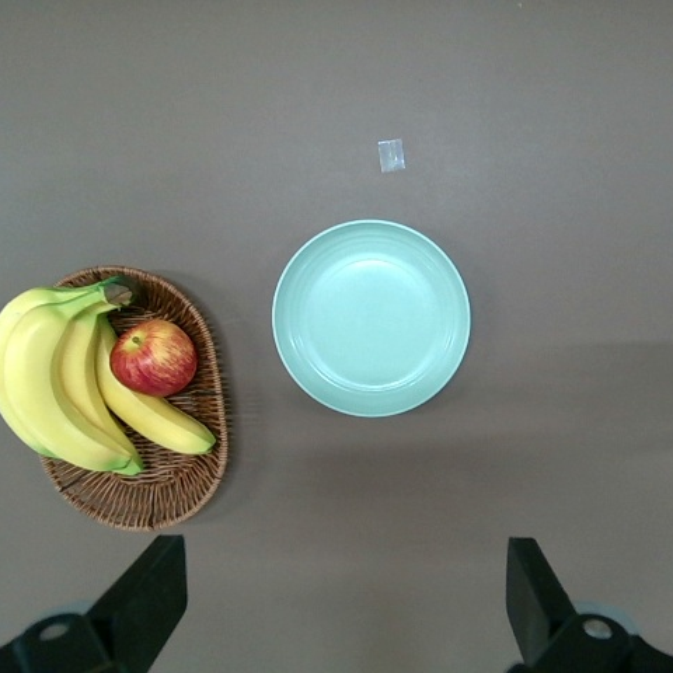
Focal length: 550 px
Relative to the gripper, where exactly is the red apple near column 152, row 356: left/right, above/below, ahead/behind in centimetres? Left: 21.2 centimetres; up: 1.7 centimetres; forward: 35.8 centimetres.
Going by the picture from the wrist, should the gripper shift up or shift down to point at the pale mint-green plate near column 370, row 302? Up.
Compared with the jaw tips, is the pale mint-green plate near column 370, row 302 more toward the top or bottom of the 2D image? Top.
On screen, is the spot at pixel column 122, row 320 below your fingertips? No.
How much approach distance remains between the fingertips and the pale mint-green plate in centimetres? 40.3 centimetres.
